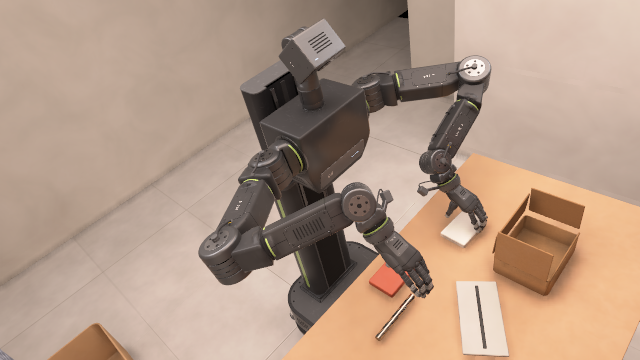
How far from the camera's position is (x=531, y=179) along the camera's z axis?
1.36 meters

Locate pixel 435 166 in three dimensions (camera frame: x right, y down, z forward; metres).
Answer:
(0.311, -0.036, 1.163)

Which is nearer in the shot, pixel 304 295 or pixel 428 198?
pixel 304 295

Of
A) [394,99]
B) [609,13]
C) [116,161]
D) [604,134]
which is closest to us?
[394,99]

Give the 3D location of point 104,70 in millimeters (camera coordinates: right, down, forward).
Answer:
(-1302, -661, 2613)

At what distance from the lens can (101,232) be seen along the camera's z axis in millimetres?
2806

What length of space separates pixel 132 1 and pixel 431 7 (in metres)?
1.87

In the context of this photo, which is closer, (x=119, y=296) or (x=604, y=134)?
(x=604, y=134)

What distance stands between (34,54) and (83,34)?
279mm

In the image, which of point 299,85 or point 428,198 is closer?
point 299,85

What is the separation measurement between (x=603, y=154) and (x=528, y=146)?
354 mm

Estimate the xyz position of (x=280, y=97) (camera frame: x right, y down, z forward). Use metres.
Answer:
(-0.115, -0.240, 1.257)

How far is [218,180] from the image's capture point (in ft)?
9.78

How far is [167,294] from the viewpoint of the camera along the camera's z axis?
2310 millimetres

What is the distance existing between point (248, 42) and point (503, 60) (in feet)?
6.26

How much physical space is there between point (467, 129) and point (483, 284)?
42.0 cm

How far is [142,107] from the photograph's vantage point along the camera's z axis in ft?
9.39

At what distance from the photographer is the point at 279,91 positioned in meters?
1.25

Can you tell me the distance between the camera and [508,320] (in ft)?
3.39

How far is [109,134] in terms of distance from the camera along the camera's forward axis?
2.77 metres

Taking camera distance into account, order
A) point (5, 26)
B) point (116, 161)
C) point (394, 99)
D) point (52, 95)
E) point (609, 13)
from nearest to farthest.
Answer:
point (394, 99) < point (609, 13) < point (5, 26) < point (52, 95) < point (116, 161)

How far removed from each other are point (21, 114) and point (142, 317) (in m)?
1.30

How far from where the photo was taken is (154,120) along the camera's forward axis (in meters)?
2.96
